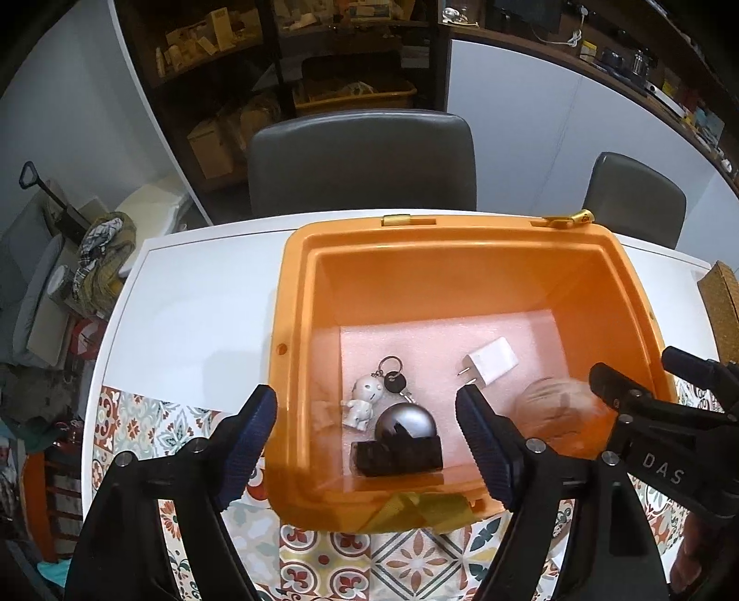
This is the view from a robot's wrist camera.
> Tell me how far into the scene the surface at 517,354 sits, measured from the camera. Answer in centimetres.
~27.9cm
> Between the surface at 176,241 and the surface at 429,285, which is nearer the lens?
the surface at 429,285
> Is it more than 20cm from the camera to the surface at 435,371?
yep
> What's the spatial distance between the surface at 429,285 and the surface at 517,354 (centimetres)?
~13.6cm
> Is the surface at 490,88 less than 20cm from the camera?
nope
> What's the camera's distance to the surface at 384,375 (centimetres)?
~27.8cm
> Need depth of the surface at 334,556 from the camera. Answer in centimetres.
~20.3cm
